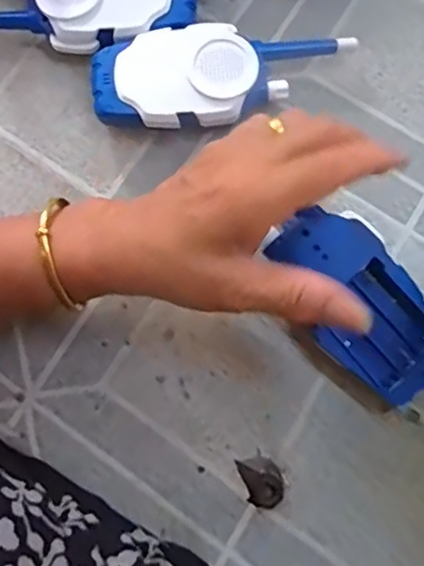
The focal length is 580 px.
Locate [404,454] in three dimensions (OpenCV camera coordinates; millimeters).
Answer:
(108, 91, 362)

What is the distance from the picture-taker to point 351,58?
1.197 feet

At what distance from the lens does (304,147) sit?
0.263m

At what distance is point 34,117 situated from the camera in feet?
1.186

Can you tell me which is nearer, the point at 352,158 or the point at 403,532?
the point at 352,158

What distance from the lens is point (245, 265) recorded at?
10.53 inches

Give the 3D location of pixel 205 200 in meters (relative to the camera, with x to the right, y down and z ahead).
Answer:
(-0.003, -0.039, 0.259)

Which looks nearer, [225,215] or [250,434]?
[225,215]

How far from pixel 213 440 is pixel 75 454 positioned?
0.253 feet

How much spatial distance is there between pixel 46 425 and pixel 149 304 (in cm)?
8.7

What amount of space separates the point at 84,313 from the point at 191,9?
0.201m

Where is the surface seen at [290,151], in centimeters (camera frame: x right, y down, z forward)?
(3.6, -6.2, 26.3)

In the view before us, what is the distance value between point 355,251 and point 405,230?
0.169 ft

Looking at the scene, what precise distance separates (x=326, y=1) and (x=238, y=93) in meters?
0.105

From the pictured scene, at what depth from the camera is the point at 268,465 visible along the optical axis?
0.352 m

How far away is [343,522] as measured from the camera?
0.357m

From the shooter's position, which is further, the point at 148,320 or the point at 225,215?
the point at 148,320

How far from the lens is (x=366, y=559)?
1.166 ft

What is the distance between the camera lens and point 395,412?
14.13 inches

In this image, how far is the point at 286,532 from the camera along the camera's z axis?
1.151 feet

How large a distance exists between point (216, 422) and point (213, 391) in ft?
0.053
